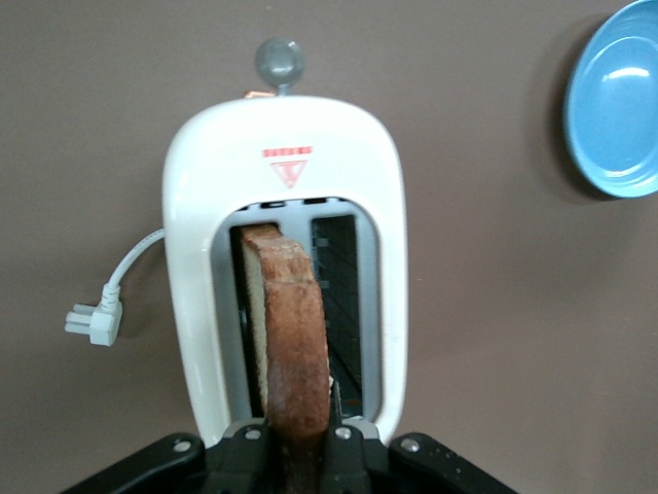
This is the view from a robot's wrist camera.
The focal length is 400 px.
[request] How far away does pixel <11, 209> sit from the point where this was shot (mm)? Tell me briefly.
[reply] I'd say 305 millimetres.
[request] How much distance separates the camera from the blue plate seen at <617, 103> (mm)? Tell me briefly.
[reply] The depth is 428 millimetres.
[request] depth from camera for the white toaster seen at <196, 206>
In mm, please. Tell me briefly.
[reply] About 186 millimetres from the camera.
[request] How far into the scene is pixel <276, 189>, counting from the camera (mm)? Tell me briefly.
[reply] Maybe 195 millimetres.
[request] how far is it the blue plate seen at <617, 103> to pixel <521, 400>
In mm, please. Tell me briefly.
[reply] It's about 362 millimetres.
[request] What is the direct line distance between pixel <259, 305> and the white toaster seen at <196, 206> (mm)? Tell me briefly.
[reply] They're about 55 millimetres apart.
